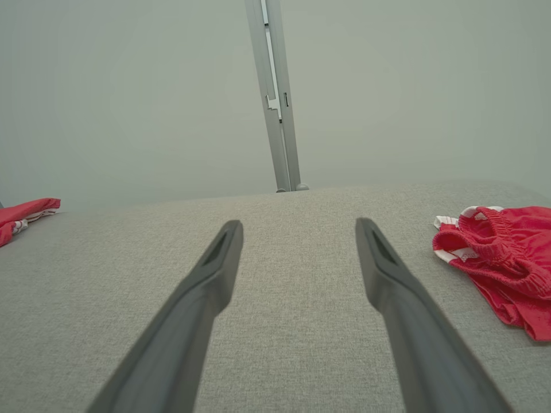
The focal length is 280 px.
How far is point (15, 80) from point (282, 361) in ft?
3.40

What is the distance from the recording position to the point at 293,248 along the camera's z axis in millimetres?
344

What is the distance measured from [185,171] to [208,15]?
41.4 cm

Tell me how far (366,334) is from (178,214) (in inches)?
14.28

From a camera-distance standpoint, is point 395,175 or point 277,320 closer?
point 277,320

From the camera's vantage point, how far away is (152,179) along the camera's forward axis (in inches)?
34.94

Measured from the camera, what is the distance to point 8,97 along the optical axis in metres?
0.81

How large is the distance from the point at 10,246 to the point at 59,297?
249mm

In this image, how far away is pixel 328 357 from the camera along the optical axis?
0.724 feet

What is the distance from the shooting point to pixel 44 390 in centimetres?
23.4

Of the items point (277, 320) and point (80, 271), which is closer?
point (277, 320)

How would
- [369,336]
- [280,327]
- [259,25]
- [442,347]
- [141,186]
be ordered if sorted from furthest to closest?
1. [141,186]
2. [259,25]
3. [280,327]
4. [369,336]
5. [442,347]

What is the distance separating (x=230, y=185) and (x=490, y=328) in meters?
0.74

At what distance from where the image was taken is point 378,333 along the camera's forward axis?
0.23 metres

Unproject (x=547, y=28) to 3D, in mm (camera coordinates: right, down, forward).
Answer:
(618, -406, 580)

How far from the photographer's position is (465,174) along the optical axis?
2.516 feet

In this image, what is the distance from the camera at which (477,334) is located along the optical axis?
216 mm

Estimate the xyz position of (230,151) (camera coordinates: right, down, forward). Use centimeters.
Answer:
(-12.8, -15.9, 81.7)

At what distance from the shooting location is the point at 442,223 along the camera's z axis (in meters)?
0.33

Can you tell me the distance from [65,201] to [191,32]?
0.70 metres

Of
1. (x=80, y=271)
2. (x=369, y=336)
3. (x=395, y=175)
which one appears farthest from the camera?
(x=395, y=175)

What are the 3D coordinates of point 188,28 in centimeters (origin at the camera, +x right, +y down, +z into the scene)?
(-20.9, -42.9, 68.0)

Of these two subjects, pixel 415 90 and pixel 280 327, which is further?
pixel 415 90
